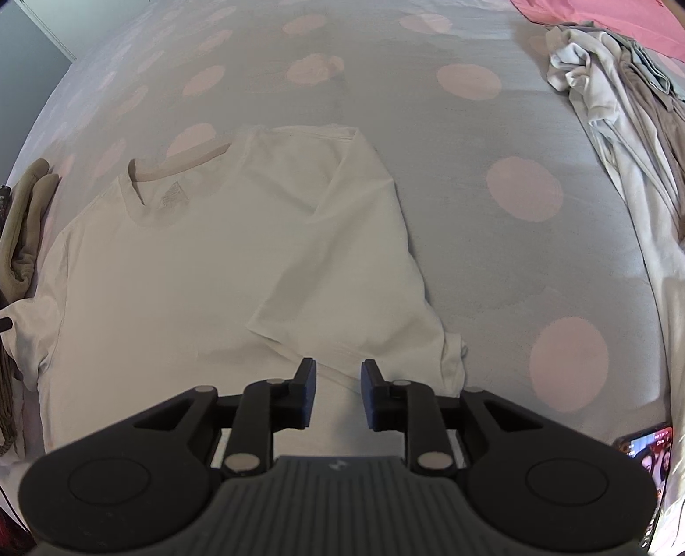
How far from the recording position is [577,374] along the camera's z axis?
181mm

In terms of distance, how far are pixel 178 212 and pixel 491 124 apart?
30.4 cm

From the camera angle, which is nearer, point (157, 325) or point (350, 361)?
point (350, 361)

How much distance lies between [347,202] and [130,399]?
0.254 m

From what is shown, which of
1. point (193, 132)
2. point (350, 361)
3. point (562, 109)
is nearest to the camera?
point (350, 361)

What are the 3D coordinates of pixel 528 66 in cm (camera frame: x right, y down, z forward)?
(21.0, -24.3, 27.4)

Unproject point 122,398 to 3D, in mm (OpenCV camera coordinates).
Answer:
(-200, 107, 238)

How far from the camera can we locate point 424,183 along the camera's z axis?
24.9cm

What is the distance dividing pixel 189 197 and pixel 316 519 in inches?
12.28

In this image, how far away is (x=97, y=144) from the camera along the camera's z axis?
39.4 centimetres

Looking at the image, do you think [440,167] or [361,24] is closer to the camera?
[440,167]

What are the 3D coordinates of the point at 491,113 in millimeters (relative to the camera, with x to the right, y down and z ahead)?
(139, -155, 260)

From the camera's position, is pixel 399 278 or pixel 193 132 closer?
pixel 399 278

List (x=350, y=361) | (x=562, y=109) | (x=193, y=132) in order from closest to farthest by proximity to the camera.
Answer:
(x=350, y=361)
(x=562, y=109)
(x=193, y=132)

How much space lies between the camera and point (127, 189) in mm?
312

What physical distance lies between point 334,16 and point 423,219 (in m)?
0.365

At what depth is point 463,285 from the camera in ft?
0.715

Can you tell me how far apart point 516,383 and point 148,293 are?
30.8 cm

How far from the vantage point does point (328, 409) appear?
20.9cm

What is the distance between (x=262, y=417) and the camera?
0.239 ft

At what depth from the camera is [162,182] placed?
30.9cm

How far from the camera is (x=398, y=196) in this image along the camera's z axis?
25.0 cm

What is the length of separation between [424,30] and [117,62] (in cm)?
70.5
